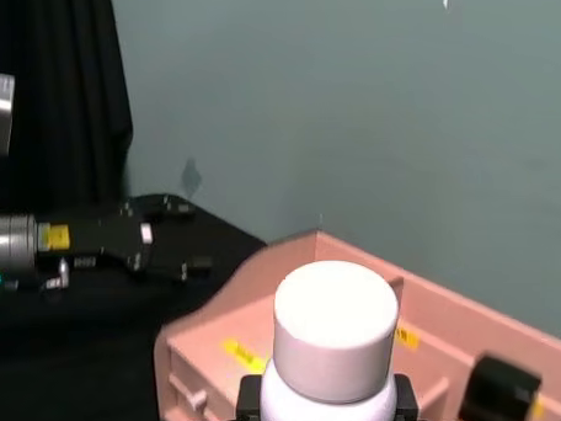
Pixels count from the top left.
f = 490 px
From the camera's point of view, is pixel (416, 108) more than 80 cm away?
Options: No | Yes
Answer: No
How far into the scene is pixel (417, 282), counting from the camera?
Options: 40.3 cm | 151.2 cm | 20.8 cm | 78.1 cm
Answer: 40.3 cm
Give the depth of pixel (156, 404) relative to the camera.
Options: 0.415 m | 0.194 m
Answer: 0.415 m
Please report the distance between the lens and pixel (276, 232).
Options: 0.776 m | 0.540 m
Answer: 0.776 m
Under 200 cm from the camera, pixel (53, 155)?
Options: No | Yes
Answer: Yes
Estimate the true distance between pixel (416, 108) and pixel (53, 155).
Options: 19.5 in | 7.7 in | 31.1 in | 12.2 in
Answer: 31.1 in
